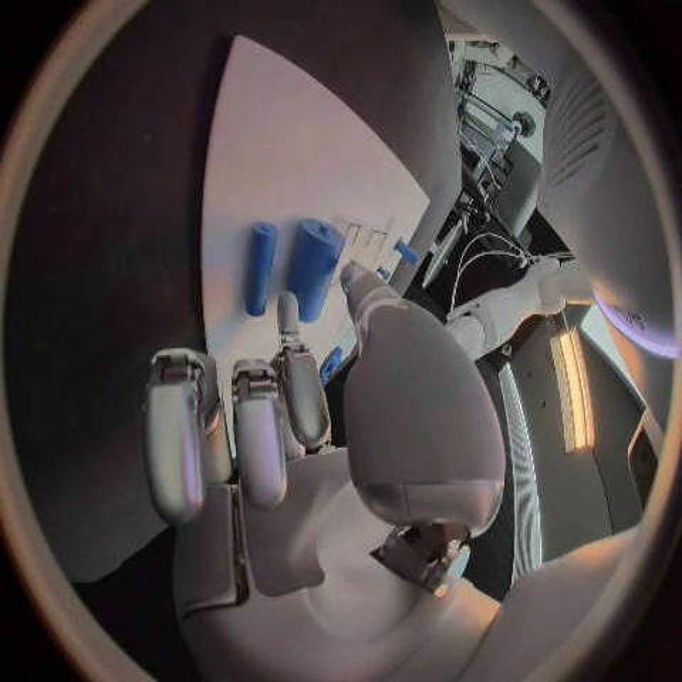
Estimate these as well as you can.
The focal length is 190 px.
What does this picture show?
A robot hand with grey fingers reaches toward blue cylinders and small blue and clear pieces on a pale board, with more of the robot and some equipment in the background.
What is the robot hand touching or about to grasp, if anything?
It is at a thick blue cylinder
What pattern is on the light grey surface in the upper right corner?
Rows of slanted, vent-like slots
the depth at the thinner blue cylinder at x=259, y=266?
101 millimeters.
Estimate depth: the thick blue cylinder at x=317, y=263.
123 millimeters.
